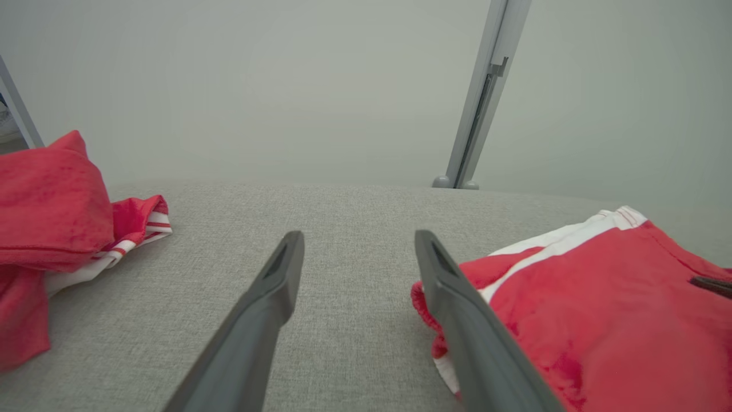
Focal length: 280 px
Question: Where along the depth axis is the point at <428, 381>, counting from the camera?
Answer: about 151 mm

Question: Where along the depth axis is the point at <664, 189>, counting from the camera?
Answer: about 667 mm

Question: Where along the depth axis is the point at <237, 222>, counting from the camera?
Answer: about 262 mm

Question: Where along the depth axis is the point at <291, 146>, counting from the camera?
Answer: about 637 mm

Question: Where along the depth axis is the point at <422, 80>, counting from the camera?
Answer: about 558 mm

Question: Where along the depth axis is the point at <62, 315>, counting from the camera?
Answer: about 170 mm

